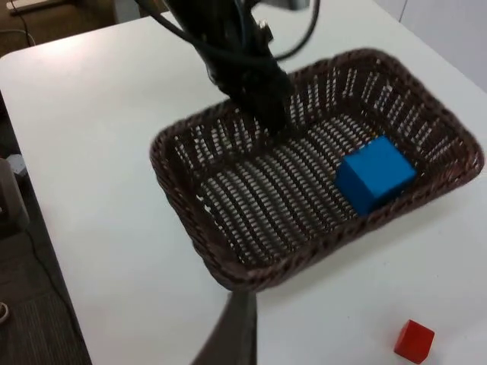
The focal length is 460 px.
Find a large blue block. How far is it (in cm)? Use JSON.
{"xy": [374, 182], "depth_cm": 53.3}
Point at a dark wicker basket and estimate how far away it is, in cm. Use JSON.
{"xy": [251, 229], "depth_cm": 56.7}
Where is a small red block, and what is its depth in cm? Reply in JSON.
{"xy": [415, 339], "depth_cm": 47.8}
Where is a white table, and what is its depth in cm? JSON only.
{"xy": [92, 122], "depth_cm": 68.4}
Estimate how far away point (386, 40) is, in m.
0.830
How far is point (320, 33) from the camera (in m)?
0.836
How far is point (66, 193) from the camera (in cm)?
60.6
